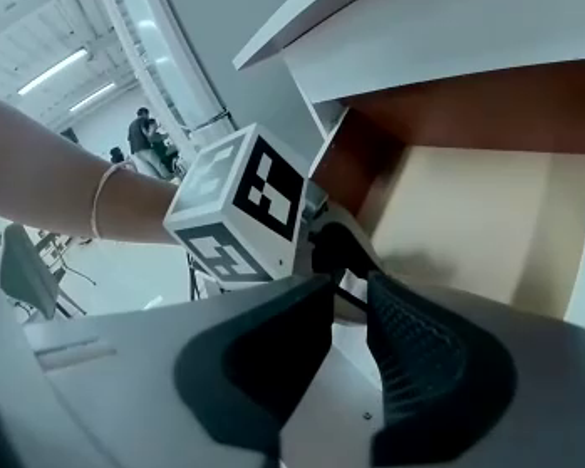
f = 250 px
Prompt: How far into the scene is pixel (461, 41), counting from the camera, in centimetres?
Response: 9.7 cm

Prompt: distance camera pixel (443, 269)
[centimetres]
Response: 23.3 cm

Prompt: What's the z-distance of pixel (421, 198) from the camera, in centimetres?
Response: 27.8 cm

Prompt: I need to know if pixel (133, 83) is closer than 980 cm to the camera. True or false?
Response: true

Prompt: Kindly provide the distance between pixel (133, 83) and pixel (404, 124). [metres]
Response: 6.537 m

